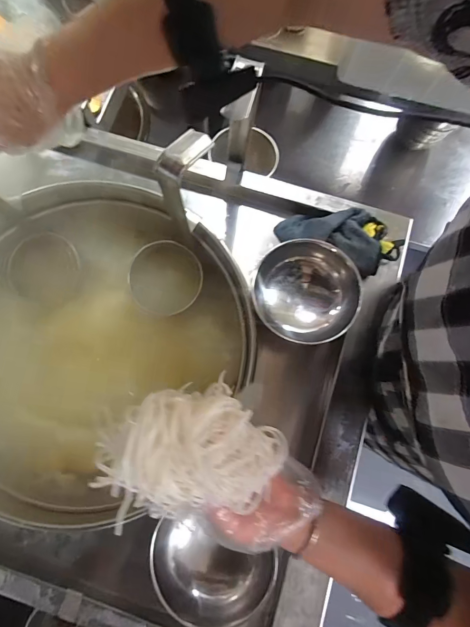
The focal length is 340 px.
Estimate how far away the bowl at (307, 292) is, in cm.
49.1
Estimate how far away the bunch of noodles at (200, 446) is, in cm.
26.8
